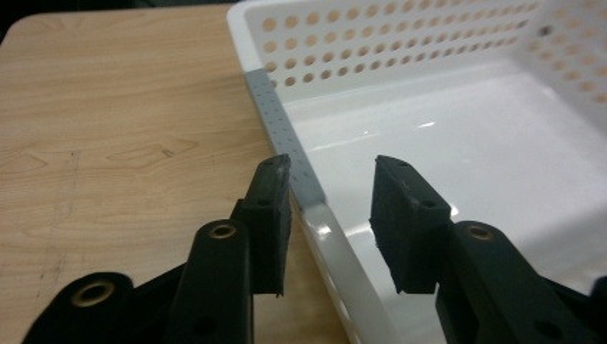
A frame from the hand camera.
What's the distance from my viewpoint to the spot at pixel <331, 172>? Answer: Its depth is about 21.9 cm.
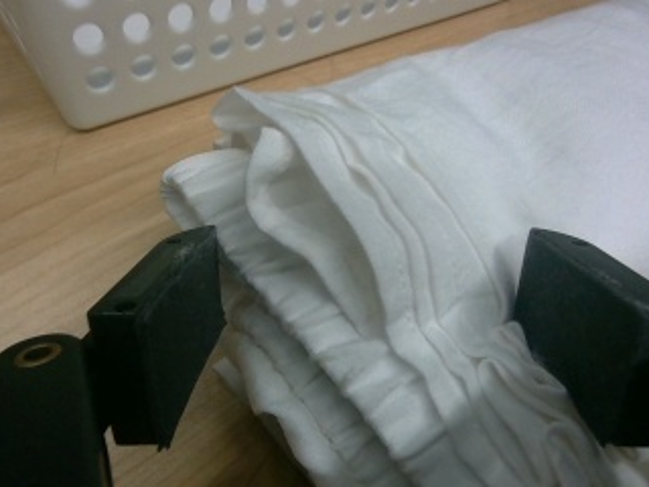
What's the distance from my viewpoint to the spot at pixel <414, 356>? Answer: Its depth is about 8.0 cm.
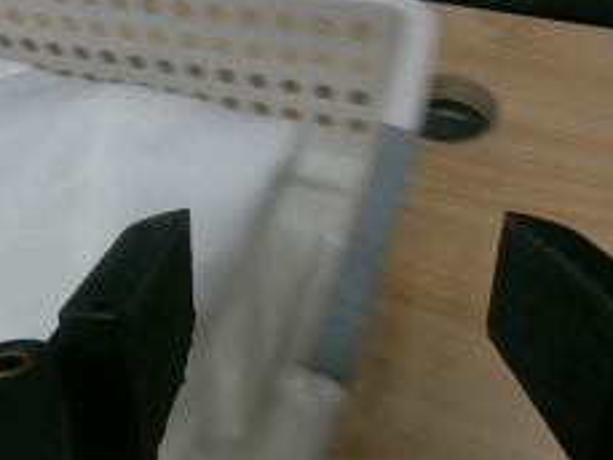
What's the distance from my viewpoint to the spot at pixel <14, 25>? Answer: Its depth is about 26.8 cm.
